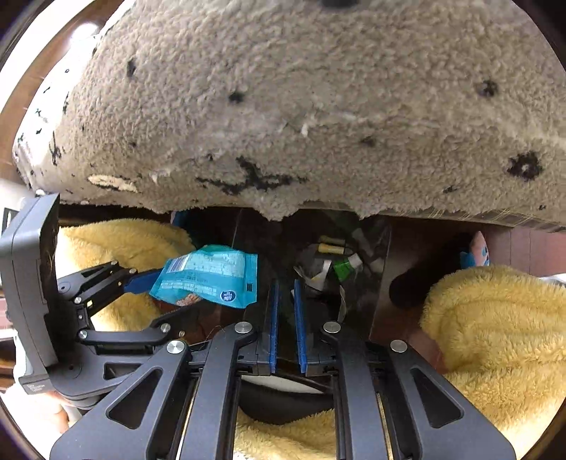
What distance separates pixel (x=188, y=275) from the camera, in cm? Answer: 15.1 cm
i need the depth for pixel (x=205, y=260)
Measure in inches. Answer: 6.3 in
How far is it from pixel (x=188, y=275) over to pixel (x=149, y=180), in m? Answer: 0.110 m
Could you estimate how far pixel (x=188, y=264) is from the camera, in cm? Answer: 15.7 cm
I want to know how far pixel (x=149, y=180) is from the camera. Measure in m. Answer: 0.185 m
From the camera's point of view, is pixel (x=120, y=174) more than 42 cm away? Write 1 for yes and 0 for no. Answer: 0
